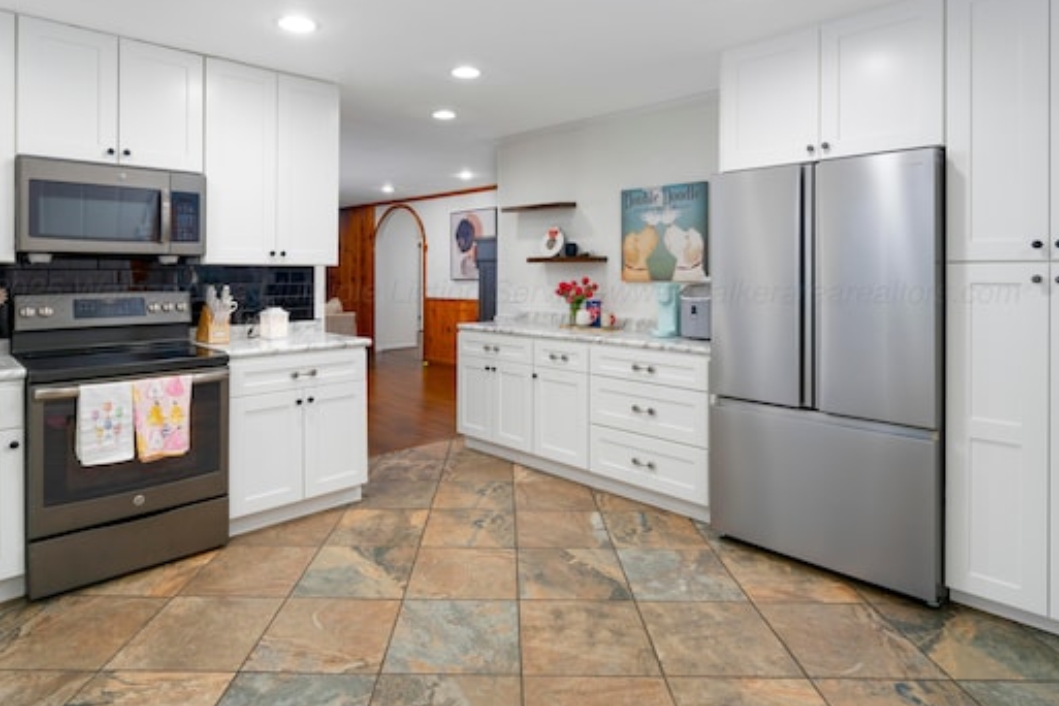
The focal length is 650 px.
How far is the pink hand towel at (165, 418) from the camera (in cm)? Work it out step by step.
Endpoints: (161, 376), (161, 459)
Actual size ≈ 34.1 cm
Size in the image = 459 − 376 = 83 px
Distance = focal length × actual size / size in the image = 650 × 34.1 / 83 = 267.0 cm
